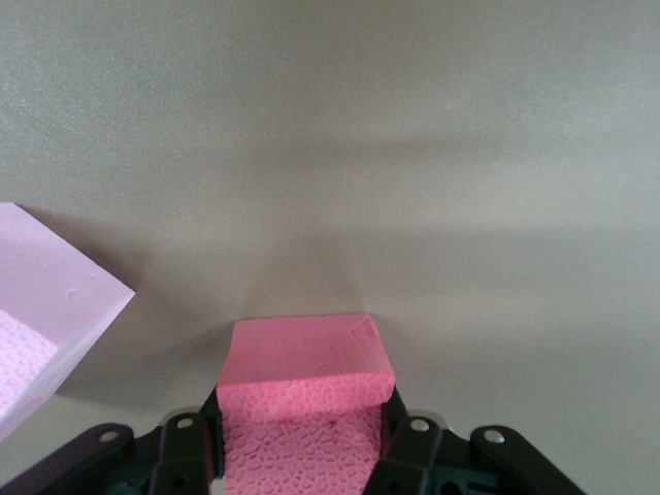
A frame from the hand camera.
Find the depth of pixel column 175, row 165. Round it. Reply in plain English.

The depth is 16 cm.

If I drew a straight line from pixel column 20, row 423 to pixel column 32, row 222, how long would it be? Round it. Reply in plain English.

Looks like 7 cm.

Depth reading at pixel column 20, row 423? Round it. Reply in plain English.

Roughly 13 cm from the viewpoint.

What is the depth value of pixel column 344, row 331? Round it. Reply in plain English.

The depth is 16 cm.

